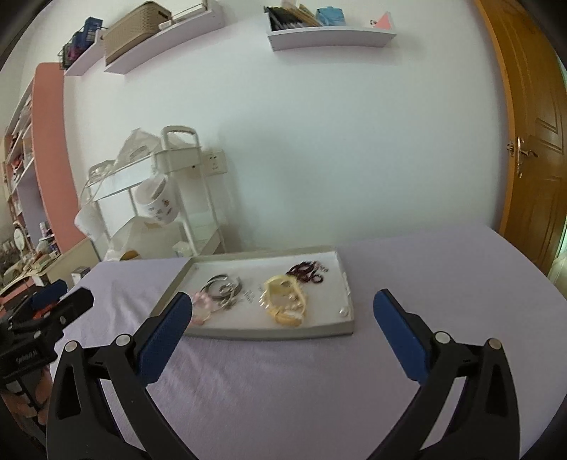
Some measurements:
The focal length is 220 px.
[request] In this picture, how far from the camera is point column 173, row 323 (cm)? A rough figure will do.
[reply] 8
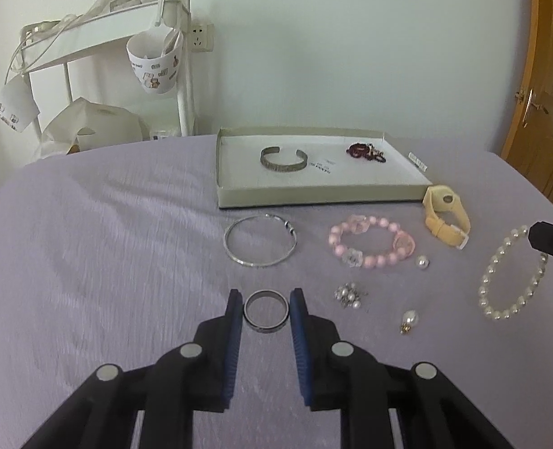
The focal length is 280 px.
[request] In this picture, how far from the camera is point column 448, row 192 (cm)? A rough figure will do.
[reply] 30
